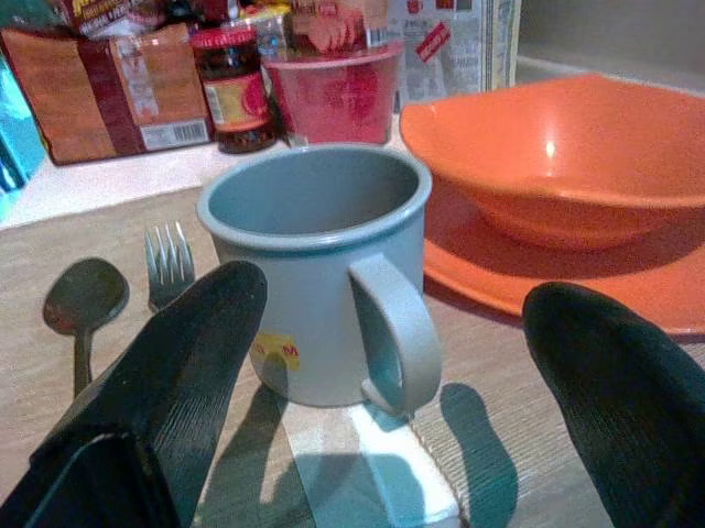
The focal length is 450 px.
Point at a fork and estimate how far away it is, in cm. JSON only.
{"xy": [167, 257], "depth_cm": 27.4}
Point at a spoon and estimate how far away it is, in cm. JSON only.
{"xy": [83, 303], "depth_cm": 24.1}
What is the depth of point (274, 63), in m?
0.379
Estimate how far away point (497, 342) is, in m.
0.199
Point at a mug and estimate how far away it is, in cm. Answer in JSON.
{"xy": [320, 274], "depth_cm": 13.5}
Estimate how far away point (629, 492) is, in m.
0.069
